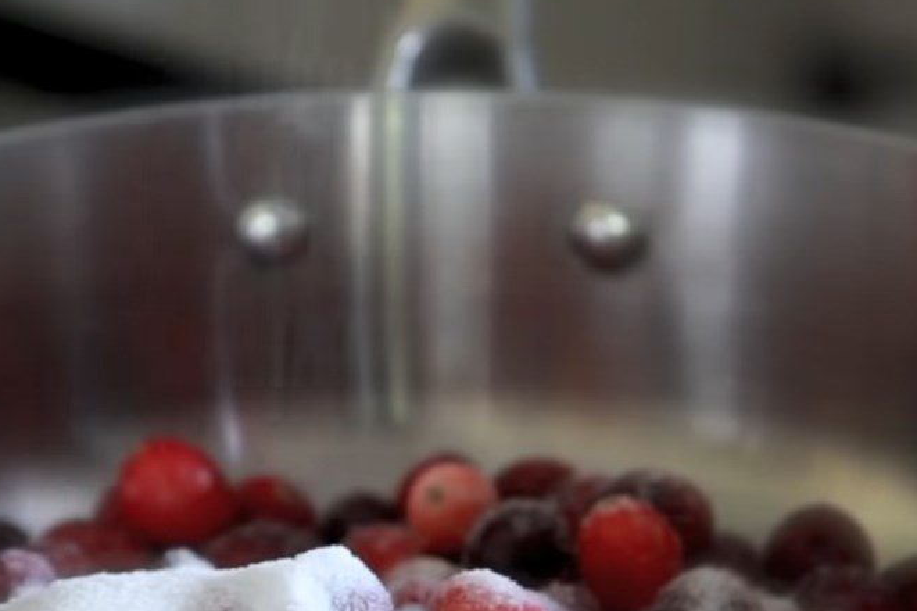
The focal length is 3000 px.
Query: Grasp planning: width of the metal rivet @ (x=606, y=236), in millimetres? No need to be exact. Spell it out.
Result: Eleven millimetres.
